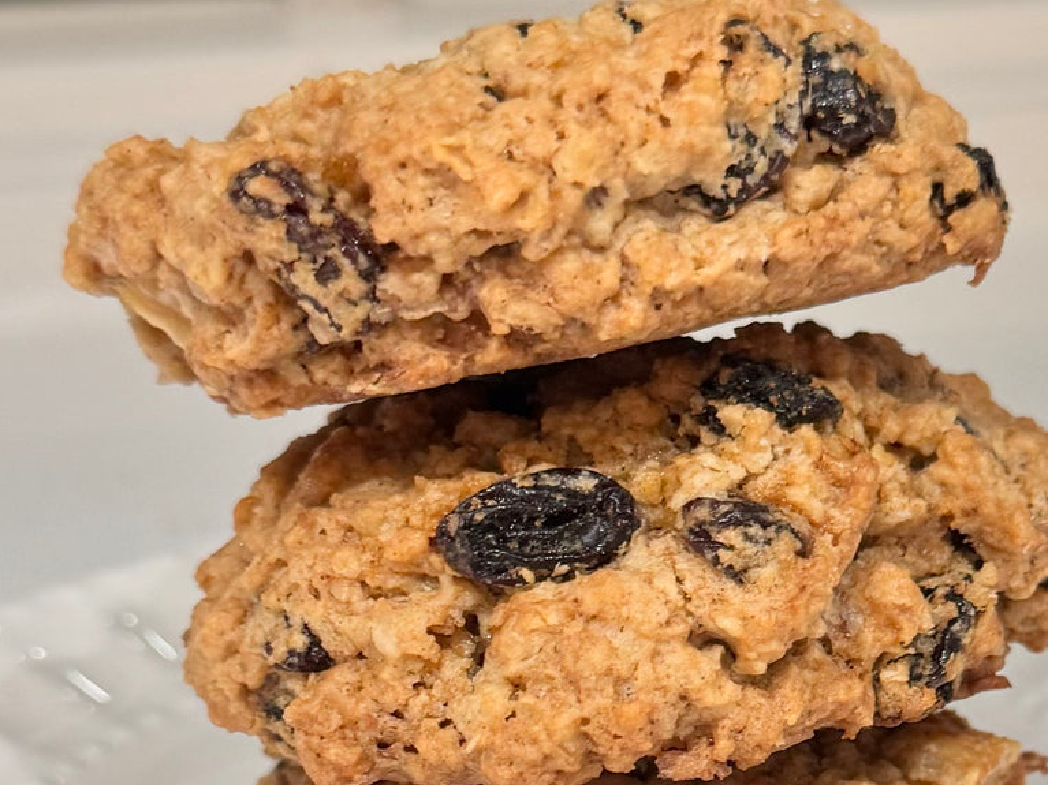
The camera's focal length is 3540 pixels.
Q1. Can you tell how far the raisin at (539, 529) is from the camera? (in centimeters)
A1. I'd estimate 30 centimeters.

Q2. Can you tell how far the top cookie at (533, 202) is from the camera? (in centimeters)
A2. I'd estimate 29 centimeters.

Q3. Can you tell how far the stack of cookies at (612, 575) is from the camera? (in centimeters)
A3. I'd estimate 30 centimeters.

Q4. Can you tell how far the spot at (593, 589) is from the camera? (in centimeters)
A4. I'd estimate 30 centimeters.

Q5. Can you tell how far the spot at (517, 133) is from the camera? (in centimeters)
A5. I'd estimate 29 centimeters.

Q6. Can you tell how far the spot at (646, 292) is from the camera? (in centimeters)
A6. I'd estimate 29 centimeters.

